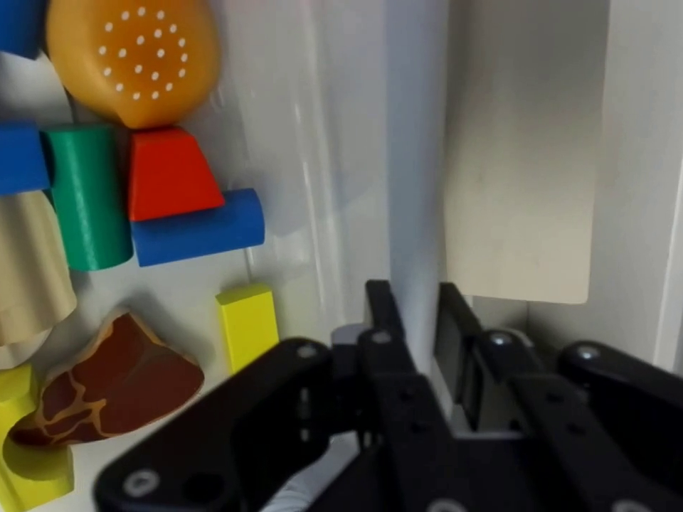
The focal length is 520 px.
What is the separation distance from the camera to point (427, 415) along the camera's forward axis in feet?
0.304

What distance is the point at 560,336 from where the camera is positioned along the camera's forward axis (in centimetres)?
39.3

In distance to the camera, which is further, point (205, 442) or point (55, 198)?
point (55, 198)

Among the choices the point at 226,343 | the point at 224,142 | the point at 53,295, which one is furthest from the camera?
the point at 226,343

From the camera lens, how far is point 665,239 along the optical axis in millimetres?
311

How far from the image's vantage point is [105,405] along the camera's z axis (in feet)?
0.851

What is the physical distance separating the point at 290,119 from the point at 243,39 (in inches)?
1.79

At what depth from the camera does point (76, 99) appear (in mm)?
224

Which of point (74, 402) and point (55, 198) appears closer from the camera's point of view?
point (55, 198)

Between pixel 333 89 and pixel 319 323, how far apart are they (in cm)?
13.9

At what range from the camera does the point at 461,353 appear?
0.135m

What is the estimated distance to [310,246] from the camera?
0.997 ft

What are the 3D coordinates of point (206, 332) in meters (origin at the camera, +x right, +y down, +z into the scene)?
(-0.076, 0.043, 0.289)

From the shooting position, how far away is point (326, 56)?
0.272m

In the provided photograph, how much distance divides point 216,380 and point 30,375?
3.89 inches

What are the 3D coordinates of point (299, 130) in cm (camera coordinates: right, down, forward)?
(-2.2, -6.7, 27.8)

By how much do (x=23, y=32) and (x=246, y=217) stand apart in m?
0.115

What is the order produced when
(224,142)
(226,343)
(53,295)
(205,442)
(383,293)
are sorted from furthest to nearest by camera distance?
(226,343)
(224,142)
(53,295)
(383,293)
(205,442)

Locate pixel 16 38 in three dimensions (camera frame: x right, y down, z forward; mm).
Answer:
(-126, -84, 196)

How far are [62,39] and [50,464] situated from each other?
0.194 m

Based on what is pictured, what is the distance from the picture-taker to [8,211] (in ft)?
0.710

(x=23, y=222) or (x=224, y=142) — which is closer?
(x=23, y=222)

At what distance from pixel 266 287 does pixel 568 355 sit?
7.47 inches
